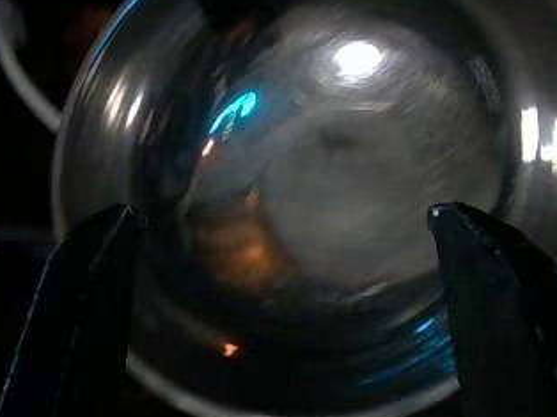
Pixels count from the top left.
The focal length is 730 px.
1. what depth is the spot at [291, 206] at
1: 49.0cm 2: 99.8cm 3: 24.1cm
3
2. How far does the spot at [410, 265] lie from the point of view of this shot?
1: 12.1cm 2: 23.2cm
2
3. How far into the scene is the spot at [215, 105], counting from the camera?
1: 189.8cm 2: 95.7cm 3: 48.3cm 4: 24.3cm
4
4. dist the spot at [75, 167] to the spot at [291, 206]?
1: 60.7cm 2: 14.8cm 3: 30.0cm 4: 7.3cm
4
